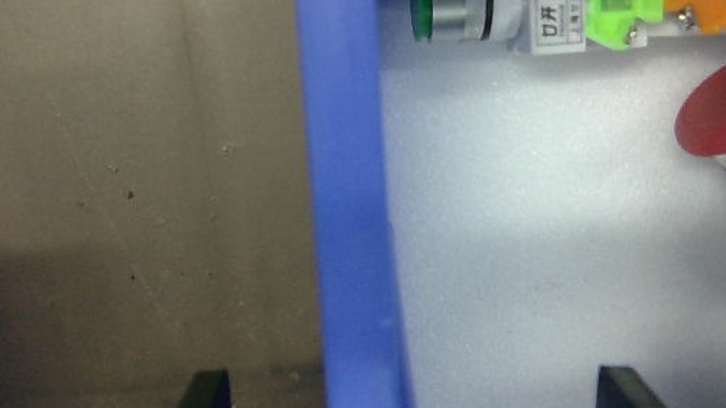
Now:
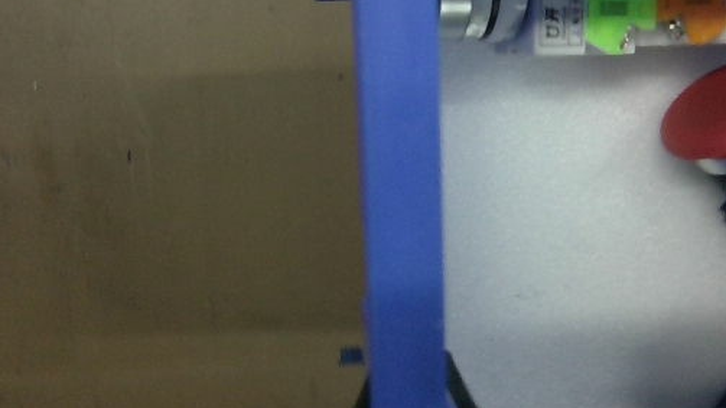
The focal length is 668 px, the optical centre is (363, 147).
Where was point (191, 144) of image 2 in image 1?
out of view
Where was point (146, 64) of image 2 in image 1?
out of view
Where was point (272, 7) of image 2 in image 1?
out of view
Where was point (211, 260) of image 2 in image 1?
out of view
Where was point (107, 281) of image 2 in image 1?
out of view
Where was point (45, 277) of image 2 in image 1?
out of view
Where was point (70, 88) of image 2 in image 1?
out of view
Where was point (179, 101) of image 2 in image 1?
out of view
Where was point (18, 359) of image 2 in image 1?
out of view
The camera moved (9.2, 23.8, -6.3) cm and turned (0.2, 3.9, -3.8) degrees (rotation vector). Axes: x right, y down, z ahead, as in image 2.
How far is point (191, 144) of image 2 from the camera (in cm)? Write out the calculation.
In image 1: out of view, so can't triangulate
Estimated depth ≈ 32.7 cm
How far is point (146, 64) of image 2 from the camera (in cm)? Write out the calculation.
In image 1: out of view, so can't triangulate
Estimated depth ≈ 32.1 cm
